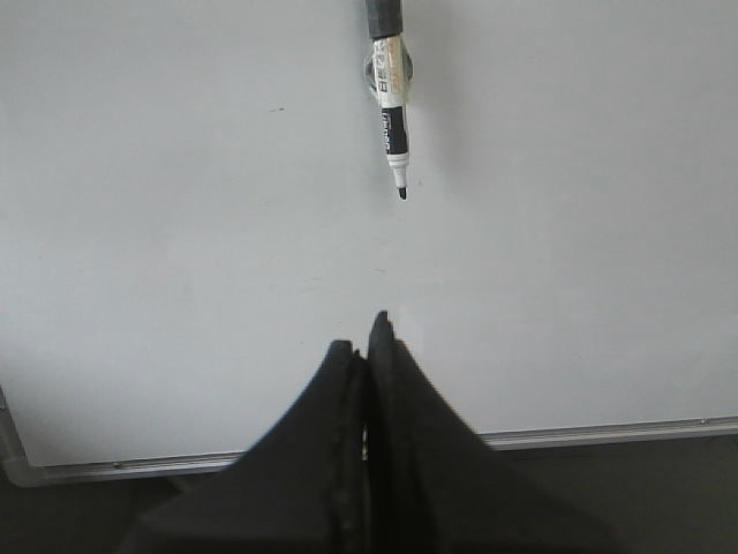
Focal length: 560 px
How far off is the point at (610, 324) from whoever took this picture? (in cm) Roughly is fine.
43 cm
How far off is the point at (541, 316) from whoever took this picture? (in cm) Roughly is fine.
43 cm
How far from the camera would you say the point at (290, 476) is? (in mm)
68 mm
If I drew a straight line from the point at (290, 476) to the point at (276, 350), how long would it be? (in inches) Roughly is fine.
15 in
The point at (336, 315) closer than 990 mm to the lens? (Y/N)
Y
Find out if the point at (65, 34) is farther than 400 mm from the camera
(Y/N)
N
